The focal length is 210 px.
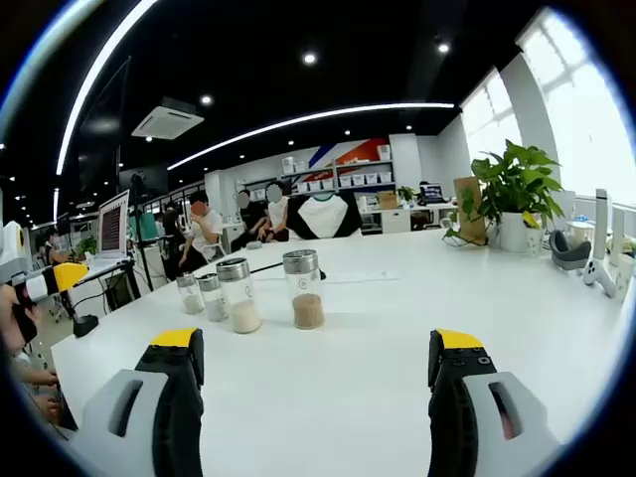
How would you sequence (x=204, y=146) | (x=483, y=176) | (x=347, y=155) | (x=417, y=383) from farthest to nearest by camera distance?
(x=347, y=155) > (x=204, y=146) > (x=483, y=176) > (x=417, y=383)

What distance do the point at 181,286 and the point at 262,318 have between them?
192 millimetres

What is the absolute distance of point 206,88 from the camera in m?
2.091

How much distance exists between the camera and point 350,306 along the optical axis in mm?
375

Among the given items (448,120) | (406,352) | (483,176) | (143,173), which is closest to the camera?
(406,352)

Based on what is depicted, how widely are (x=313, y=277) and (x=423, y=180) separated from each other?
5.036m

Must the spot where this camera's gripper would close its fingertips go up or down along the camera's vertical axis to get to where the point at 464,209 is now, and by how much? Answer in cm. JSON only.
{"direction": "up", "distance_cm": 14.6}

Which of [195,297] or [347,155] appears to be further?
[347,155]

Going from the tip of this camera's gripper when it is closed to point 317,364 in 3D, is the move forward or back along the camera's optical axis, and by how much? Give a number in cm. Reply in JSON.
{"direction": "forward", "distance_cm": 10.4}

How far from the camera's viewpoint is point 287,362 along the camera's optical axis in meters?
0.239

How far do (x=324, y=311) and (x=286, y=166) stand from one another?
205.45 inches

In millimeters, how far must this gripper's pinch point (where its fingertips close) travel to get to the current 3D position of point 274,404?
138

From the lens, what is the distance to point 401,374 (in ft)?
0.614

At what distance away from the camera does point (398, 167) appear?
4.472 m

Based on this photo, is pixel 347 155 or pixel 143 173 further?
pixel 347 155

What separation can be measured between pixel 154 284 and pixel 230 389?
2.191 meters

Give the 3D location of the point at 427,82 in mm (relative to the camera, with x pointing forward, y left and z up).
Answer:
(2375, -1837, 2553)

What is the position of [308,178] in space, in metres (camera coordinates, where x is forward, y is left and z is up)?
(5.204, 0.198, 1.516)

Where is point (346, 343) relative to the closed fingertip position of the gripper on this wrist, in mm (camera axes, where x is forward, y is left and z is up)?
(139, -31, -93)

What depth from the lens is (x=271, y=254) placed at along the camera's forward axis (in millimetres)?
895

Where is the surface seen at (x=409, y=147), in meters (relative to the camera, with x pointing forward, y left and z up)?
(4.348, -2.249, 2.169)

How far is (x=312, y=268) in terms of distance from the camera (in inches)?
12.09

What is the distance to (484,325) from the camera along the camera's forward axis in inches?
8.57

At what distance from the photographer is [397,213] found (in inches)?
101.75

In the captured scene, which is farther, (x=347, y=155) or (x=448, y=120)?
(x=347, y=155)

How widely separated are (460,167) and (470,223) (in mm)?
3989

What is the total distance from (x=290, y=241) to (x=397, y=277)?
784 millimetres
